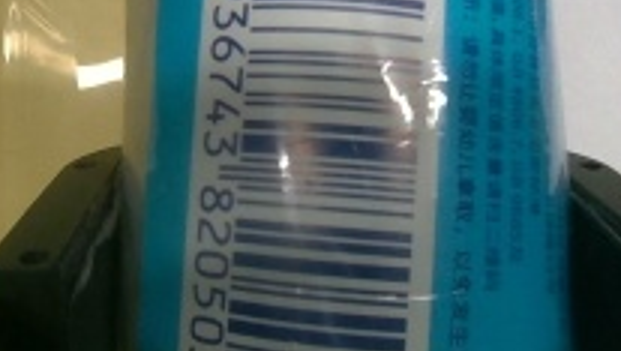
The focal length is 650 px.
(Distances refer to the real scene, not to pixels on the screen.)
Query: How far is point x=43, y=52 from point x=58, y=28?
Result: Around 1.2 centimeters.
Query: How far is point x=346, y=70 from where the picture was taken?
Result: Around 6.8 centimeters.
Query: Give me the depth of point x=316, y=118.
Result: Around 6.8 centimeters.
